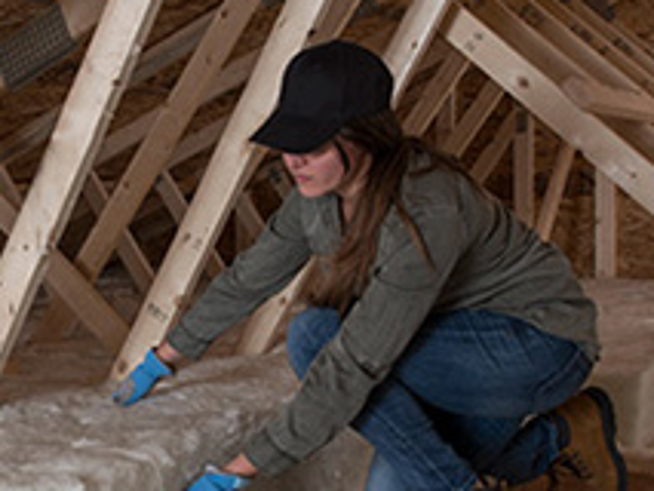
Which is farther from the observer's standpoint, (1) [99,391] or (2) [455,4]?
(2) [455,4]

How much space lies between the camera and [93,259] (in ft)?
12.2

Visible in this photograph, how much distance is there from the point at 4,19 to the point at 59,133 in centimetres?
102

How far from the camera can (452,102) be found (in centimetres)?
692

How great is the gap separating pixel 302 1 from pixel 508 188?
493cm

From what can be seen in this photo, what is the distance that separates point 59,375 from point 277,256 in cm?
92

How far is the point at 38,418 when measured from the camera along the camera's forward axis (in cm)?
267

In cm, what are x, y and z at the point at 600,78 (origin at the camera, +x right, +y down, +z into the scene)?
(91, -56, 477)

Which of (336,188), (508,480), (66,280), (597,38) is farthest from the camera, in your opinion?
(597,38)

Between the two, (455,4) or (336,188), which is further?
(455,4)

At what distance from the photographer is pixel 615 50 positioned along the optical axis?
603 centimetres

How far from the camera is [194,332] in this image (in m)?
2.81

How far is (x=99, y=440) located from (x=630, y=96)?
2.33 m

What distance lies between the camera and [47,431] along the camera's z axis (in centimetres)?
255

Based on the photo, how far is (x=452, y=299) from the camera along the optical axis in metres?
2.58

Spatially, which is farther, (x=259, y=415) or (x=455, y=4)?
(x=455, y=4)

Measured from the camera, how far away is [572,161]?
7.49 meters

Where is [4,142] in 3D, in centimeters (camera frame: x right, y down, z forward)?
(-107, -35, 439)

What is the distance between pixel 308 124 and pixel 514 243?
53cm

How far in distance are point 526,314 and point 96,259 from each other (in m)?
1.53

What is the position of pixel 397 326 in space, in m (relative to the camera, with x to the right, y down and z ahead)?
(0.12, 0.14, 2.29)

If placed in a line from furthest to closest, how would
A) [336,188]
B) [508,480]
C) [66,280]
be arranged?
[66,280] → [508,480] → [336,188]

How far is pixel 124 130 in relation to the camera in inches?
189
